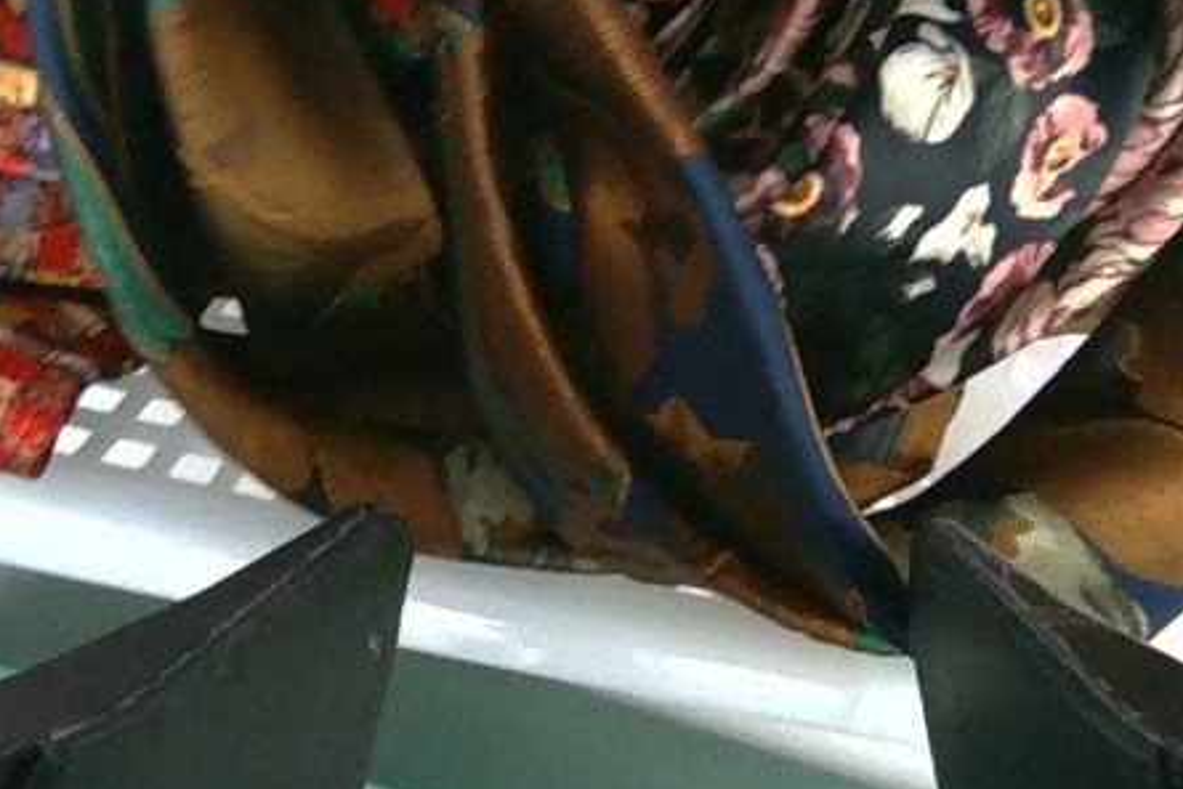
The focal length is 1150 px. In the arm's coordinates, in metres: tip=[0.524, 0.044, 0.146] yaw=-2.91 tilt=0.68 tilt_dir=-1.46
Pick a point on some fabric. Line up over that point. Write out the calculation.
Fabric: at (551, 359)
Going straight down, the gripper lands at: (646, 513)
Gap right in the image: about -0.013 m
Gap up in the image: about 0.023 m
Image right, in the arm's axes = (cos(yaw), sin(yaw)) = (cos(-2.91), sin(-2.91)) = (-0.973, -0.230)
Image up, in the arm's axes = (-sin(yaw), cos(yaw)) = (0.230, -0.973)
Move = gap right * image right + gap up * image up = -0.013 * (-0.973, -0.230) + 0.023 * (0.230, -0.973) = (0.018, -0.019) m
Goal = tip + move = (0.524, 0.044) + (0.018, -0.019) = (0.542, 0.025) m
Distance to move = sqrt(0.018^2 + (-0.019)^2) = 0.026 m
Lined up before the move (within 0.02 m)? 0.026 >= 0.02, so no
